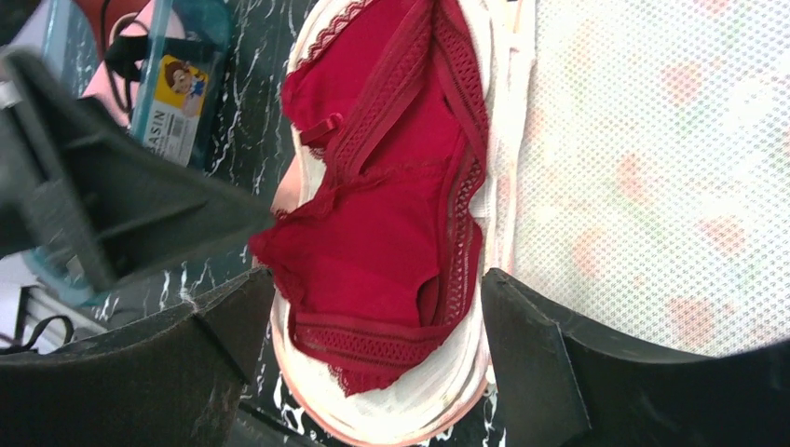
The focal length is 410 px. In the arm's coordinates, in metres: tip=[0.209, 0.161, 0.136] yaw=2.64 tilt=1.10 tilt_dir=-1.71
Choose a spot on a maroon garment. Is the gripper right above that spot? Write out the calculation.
Maroon garment: pixel (371, 251)
Where the gripper would land: (473, 273)
Gap right in the picture ≈ -0.065 m
Gap up in the picture ≈ 0.015 m
Picture right, in the arm's axes = (cos(yaw), sin(yaw)) = (cos(2.64), sin(2.64)) = (-0.877, 0.481)
Picture up, in the arm's axes = (-sin(yaw), cos(yaw)) = (-0.481, -0.877)
Move = gap right * picture right + gap up * picture up = -0.065 * (-0.877, 0.481) + 0.015 * (-0.481, -0.877) = (0.050, -0.044) m
Goal = tip + move = (0.209, 0.161) + (0.050, -0.044) = (0.259, 0.117) m
Distance to move = sqrt(0.050^2 + (-0.044)^2) = 0.067 m
Lined up (within 0.02 m)? 0.067 >= 0.02, so no
